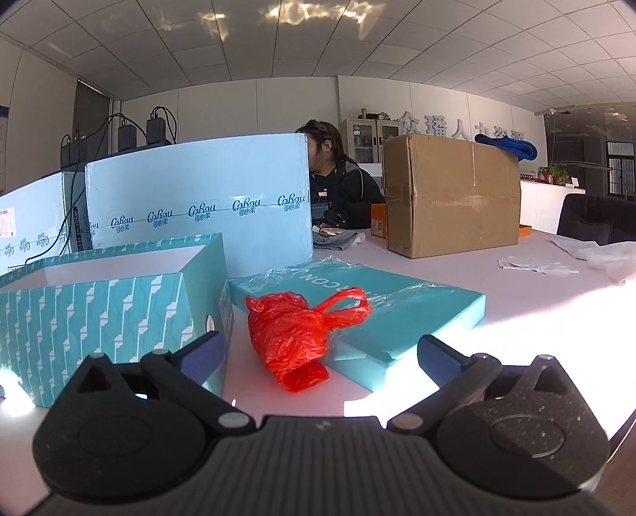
Operator: Range to the surface at (122, 93)?
(A) 1.52m (B) 2.79m
Robot: (B)
Operator: From where this photo was taken, how far away is the surface at (135, 283)?
(A) 0.15m (B) 0.54m (C) 0.29m
Robot: (A)
Operator: Which is the closer of the two, the surface at (462, 110) or the surface at (253, 31)?
(A) the surface at (462, 110) (B) the surface at (253, 31)
Robot: (B)
